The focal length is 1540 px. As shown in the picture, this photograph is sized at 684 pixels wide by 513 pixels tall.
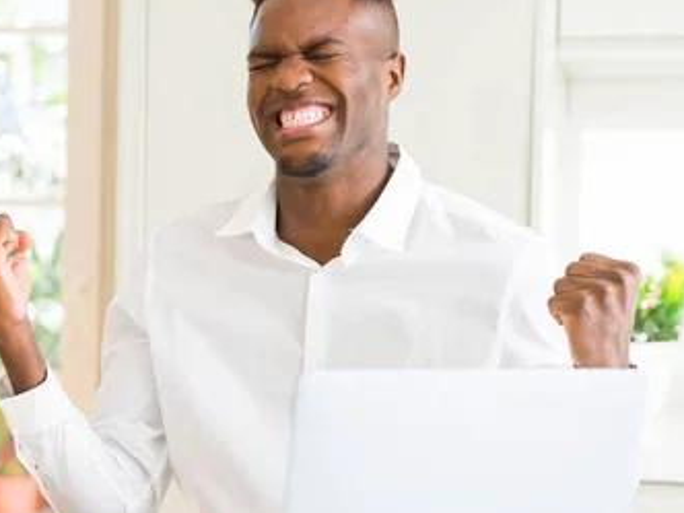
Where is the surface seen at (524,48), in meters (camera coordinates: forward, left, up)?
(2.93, -0.34, 0.39)

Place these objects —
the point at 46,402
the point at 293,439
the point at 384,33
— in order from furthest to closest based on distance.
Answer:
the point at 384,33 → the point at 46,402 → the point at 293,439

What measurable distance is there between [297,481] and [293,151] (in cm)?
98

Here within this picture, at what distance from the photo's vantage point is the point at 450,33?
9.66 feet

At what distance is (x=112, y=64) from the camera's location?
3.15m

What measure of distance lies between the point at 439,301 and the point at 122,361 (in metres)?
0.46

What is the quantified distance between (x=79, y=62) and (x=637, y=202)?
1.24 meters

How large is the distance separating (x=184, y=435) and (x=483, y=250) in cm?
49

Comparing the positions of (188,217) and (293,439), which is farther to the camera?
(188,217)

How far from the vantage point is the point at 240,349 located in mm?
2169

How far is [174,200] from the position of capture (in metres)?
3.04

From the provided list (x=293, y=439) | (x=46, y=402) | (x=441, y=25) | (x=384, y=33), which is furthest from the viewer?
(x=441, y=25)

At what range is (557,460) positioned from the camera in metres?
1.33

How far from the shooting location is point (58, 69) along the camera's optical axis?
366 cm

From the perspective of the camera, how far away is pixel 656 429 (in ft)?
10.1

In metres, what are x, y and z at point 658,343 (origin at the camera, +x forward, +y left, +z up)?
(3.17, -0.64, -0.18)

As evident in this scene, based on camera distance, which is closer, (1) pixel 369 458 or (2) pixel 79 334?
(1) pixel 369 458

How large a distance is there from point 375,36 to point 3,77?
5.12 feet

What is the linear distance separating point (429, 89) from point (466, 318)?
88 centimetres

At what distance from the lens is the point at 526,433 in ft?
4.30

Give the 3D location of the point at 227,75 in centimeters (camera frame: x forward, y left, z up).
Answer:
(303, 22, 36)

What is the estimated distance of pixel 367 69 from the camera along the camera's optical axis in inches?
86.8

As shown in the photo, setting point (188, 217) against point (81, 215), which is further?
point (81, 215)
